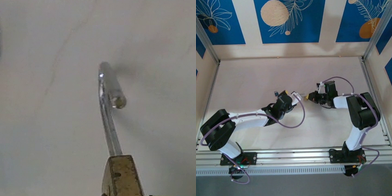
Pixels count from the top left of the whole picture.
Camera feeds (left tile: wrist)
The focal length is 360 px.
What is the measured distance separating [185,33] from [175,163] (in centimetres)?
4.6

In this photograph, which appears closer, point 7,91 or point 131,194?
point 131,194

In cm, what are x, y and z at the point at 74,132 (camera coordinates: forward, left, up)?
(18.1, 1.1, -1.7)

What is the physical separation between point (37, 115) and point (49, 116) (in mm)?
14

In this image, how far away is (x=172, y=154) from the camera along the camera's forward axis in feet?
0.421

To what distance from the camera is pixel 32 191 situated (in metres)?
0.214

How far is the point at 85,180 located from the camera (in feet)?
0.561

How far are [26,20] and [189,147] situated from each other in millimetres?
149

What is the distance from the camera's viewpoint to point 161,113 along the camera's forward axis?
134mm

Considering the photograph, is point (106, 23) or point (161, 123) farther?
point (106, 23)

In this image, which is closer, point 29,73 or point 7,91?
point 29,73

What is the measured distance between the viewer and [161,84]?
0.134m

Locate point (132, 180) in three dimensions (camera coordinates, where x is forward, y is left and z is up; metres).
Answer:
(0.098, -0.009, -0.022)

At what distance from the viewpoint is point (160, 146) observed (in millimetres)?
133

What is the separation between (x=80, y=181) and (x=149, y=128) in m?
0.053

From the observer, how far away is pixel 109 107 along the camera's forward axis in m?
0.156

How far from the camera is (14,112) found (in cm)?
23.9
